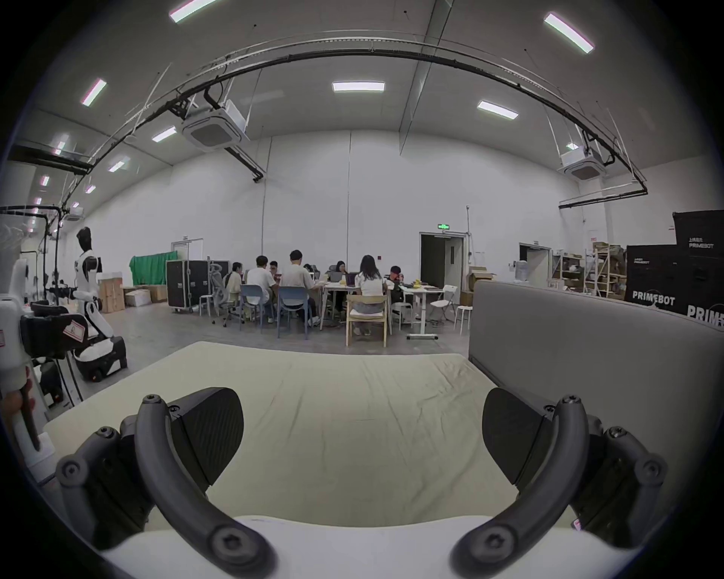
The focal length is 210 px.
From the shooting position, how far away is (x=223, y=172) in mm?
5681

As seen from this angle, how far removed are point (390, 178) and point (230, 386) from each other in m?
6.42

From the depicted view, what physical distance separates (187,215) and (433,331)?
861.4 centimetres

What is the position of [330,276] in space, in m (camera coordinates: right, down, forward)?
(-0.672, -0.290, 4.516)

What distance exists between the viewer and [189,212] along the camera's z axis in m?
5.79

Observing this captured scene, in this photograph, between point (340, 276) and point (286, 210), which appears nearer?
point (340, 276)

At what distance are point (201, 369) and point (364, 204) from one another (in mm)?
5814

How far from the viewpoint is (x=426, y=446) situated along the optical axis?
1.850 feet

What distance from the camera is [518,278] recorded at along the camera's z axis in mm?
3974

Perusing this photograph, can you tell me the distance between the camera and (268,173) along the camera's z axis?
18.834ft

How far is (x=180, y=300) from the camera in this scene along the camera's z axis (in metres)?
3.98

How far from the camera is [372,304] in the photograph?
294.6 cm

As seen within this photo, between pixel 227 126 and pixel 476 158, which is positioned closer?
pixel 227 126

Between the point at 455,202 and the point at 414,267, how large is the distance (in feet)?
8.15

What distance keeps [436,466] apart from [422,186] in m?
6.69

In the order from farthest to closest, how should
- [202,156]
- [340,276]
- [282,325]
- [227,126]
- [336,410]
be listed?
1. [202,156]
2. [340,276]
3. [282,325]
4. [227,126]
5. [336,410]

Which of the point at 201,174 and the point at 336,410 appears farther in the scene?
the point at 201,174

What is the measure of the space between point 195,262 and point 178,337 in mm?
2566

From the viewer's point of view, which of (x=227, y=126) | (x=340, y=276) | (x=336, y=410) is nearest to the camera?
(x=336, y=410)

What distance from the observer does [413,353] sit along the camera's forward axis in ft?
8.70

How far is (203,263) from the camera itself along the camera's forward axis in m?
4.66

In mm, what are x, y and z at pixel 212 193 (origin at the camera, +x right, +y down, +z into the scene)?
(-5156, -3328, 5747)

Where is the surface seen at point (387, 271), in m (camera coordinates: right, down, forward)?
(0.742, -0.520, 6.091)
